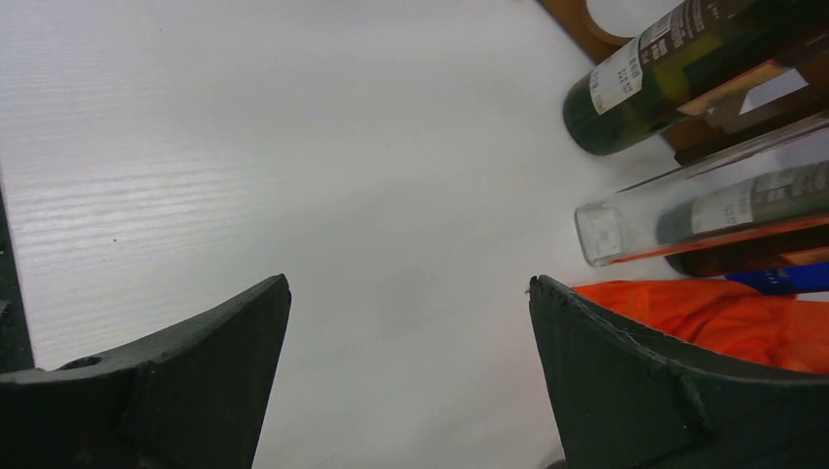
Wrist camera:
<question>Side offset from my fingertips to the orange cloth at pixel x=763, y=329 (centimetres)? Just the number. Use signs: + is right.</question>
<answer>28.1</answer>
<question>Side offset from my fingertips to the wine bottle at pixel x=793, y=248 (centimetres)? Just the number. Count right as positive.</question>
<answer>28.1</answer>
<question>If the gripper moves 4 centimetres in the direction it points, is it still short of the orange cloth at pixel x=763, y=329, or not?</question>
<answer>Yes.</answer>
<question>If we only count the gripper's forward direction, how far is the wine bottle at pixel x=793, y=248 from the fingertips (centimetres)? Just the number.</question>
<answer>10.5</answer>
